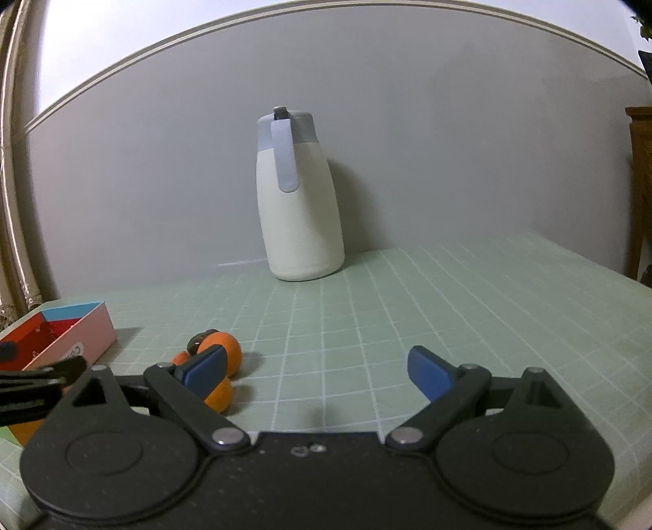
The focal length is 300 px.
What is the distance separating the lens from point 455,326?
0.935ft

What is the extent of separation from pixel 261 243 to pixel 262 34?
17.80 inches

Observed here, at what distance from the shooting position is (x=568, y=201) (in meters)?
0.542

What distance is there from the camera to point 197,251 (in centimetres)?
61.2

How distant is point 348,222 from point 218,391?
0.447 m

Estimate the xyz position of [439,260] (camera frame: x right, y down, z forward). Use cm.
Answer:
(19.9, -2.8, 47.9)

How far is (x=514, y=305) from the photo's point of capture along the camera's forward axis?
0.974 feet

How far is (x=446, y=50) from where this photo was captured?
1.517ft

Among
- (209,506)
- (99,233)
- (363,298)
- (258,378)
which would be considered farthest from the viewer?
(99,233)

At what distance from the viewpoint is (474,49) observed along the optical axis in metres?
0.454

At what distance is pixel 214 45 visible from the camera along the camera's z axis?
1.553 feet

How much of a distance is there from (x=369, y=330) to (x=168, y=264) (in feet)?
1.663

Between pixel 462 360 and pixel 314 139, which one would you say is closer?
pixel 462 360

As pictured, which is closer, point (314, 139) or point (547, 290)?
point (547, 290)

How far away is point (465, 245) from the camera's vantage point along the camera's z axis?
21.04 inches

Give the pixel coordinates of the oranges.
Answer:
[230, 351]

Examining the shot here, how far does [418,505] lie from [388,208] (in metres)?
0.576

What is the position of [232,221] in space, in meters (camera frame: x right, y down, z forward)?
(-0.176, -0.114, 0.591)
